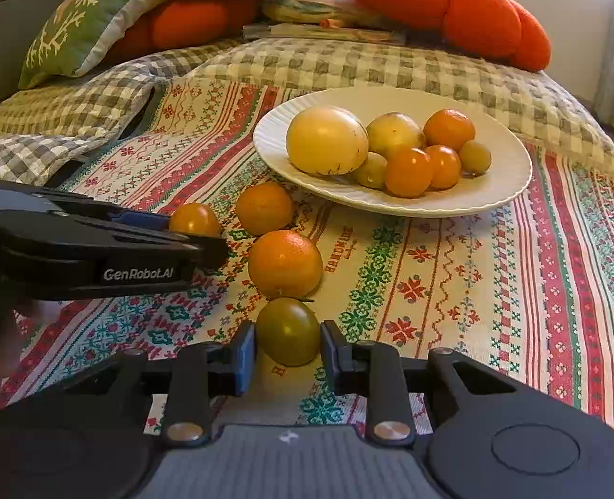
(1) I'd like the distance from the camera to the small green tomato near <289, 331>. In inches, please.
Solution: 5.4 in
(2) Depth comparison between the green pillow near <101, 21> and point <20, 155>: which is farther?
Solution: the green pillow near <101, 21>
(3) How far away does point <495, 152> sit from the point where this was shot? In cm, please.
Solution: 24.8 cm
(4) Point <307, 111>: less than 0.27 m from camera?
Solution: yep
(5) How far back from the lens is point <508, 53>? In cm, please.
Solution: 36.6 cm
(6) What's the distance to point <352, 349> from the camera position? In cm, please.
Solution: 10.5 cm
